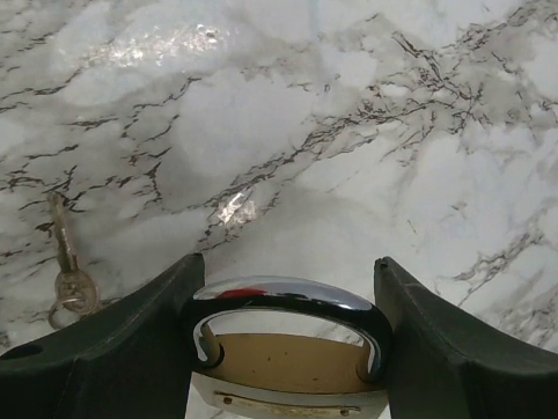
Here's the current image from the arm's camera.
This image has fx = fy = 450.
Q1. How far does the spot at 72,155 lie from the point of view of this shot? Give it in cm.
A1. 16.5cm

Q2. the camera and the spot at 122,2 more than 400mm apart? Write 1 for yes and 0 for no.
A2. 0

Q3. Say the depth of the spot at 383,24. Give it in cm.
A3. 21.9cm

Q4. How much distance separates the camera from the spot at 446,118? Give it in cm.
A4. 25.5cm

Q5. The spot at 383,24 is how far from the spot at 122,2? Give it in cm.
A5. 12.2cm

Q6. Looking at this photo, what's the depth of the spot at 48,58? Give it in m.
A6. 0.155m

